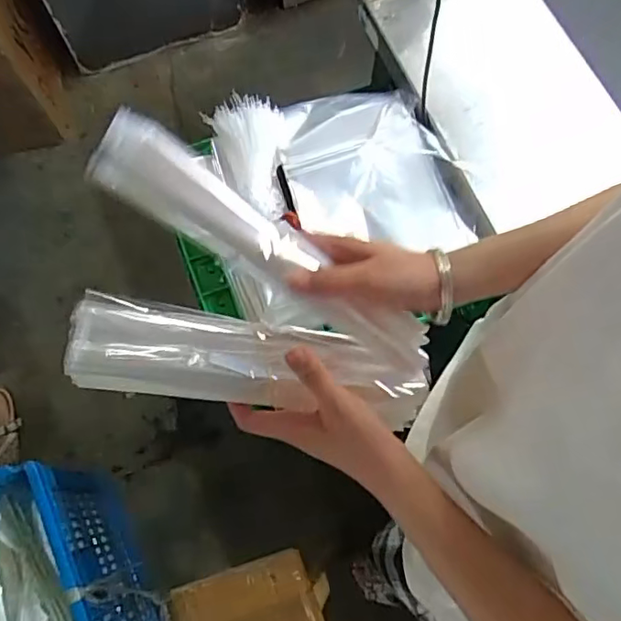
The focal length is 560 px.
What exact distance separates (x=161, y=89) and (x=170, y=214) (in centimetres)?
146.0

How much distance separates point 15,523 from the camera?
1.001 meters

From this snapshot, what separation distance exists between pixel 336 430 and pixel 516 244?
0.630 ft

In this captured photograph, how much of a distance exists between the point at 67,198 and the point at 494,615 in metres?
1.489

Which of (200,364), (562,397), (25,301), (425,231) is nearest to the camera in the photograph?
(562,397)

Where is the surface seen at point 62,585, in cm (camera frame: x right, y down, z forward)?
(-44.6, 49.6, 101.6)

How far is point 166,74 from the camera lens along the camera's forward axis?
5.423ft

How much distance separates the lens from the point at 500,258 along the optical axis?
0.422 meters

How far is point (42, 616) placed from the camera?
3.203ft

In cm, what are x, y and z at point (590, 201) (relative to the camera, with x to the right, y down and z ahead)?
(20.8, -8.1, 41.9)

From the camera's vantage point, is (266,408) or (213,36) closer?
(266,408)

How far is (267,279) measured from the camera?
39.3 cm

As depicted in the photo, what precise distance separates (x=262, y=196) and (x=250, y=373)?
0.380 metres

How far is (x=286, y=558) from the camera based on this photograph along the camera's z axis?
82.4 centimetres

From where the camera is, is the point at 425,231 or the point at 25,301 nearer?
the point at 425,231

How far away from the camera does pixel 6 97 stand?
146.1 cm

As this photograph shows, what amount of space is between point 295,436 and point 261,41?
1.538 meters

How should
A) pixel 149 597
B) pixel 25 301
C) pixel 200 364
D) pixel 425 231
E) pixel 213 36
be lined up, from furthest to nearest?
pixel 213 36
pixel 25 301
pixel 149 597
pixel 425 231
pixel 200 364

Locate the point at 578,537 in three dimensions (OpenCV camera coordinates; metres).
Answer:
(0.113, 0.095, 0.237)

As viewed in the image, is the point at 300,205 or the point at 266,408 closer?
the point at 266,408

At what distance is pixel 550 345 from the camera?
1.060ft

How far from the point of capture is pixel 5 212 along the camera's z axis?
1.480 meters

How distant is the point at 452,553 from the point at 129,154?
336 millimetres
